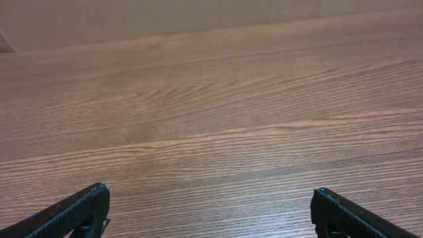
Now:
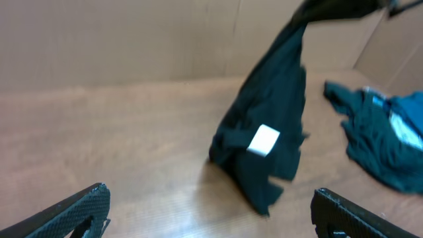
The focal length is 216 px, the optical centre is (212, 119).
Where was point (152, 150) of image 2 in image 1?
[232, 84]
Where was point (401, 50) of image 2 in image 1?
out of view
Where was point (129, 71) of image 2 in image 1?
[203, 14]
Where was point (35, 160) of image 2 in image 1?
[110, 91]
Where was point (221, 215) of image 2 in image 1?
[336, 158]
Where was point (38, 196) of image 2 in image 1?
[110, 121]
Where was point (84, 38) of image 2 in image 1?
out of view
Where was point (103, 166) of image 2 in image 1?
[176, 98]
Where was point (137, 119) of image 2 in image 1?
[213, 58]
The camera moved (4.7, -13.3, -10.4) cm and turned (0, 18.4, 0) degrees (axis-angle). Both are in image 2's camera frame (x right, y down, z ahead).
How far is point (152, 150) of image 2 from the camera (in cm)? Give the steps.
Same point in image 1: (232, 84)
Lens distortion: small
Without the rotation = (232, 84) rotated by (0, -18.4, 0) degrees = (162, 83)
Disparity in y = 83 − 150 = -67 px
Pixels from centre = 83 − 119 = -36 px
Depth = (focal length × move down − pixels from centre × move ahead) / disparity = (216 × (-13.3) − (-36) × (-10.4)) / (-67) = (-2872.8 − 374.4) / (-67) = -3247.2 / (-67) = 48.5 cm
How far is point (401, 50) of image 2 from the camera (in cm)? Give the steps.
Same point in image 1: out of view, so can't triangulate
Depth by eye ≈ 81.3 cm
